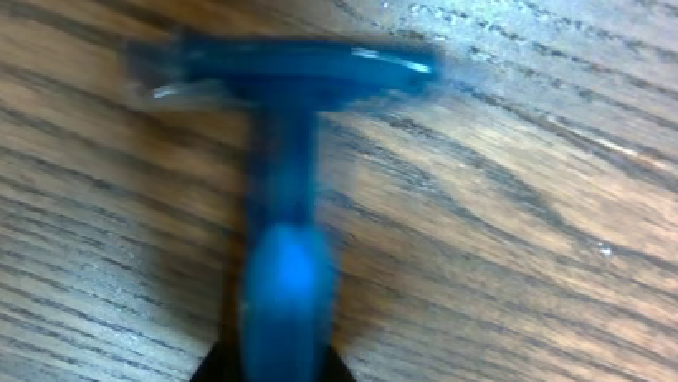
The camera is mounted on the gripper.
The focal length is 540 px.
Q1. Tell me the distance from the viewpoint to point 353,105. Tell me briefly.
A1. It's about 3.3 inches away.

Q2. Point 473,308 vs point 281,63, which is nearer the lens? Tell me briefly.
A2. Pretty sure it's point 281,63.

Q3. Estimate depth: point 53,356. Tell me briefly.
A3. The camera is 3.7 inches from point 53,356.

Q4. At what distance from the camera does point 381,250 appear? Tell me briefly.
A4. Around 3.7 inches.

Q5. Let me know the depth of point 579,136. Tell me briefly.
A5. 3.5 inches from the camera.

